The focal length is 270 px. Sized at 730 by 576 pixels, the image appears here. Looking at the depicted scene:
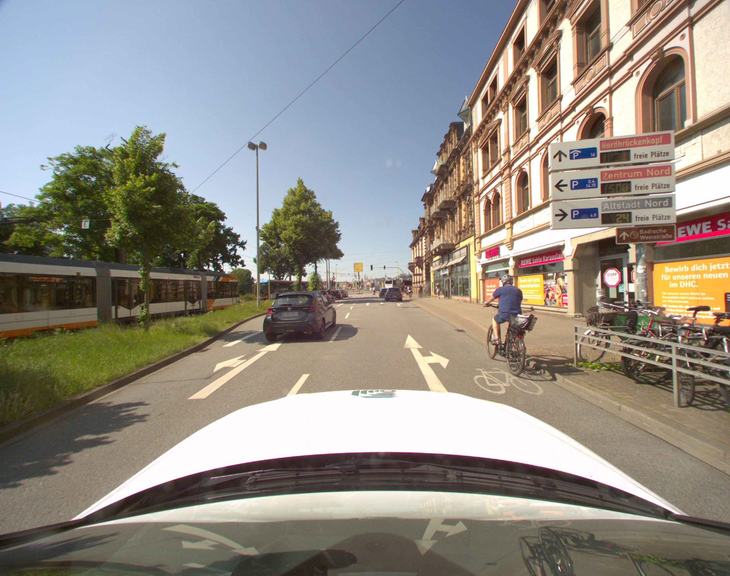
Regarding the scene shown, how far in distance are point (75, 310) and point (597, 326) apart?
60.3ft

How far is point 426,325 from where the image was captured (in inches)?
430

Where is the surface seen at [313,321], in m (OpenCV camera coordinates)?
(-1.56, 0.96, 7.51)

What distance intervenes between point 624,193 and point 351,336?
720cm

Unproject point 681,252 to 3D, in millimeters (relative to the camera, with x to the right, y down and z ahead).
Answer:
(9184, -979, 8042)

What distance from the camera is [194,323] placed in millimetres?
10057

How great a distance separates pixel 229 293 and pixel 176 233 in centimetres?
1707

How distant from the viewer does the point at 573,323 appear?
4.86 meters

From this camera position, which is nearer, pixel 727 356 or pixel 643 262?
pixel 727 356

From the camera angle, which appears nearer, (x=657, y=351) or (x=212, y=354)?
(x=657, y=351)

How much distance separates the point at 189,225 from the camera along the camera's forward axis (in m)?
10.2

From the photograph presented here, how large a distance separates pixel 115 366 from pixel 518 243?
55.5ft

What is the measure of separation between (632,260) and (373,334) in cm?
833

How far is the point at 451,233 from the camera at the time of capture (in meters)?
28.5

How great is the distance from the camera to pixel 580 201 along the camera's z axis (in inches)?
214

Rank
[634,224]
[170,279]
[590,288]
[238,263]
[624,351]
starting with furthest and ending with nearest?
[238,263]
[170,279]
[590,288]
[634,224]
[624,351]

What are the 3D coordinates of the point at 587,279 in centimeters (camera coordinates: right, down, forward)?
(884, -29, 1110)

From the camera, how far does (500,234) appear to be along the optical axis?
56.8 feet

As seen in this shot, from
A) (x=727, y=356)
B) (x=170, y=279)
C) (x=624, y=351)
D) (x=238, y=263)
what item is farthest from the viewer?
(x=238, y=263)

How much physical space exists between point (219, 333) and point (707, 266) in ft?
47.0

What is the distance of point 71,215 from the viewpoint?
70.7 ft

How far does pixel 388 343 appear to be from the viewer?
734 cm

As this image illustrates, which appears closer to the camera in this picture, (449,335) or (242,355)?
(242,355)
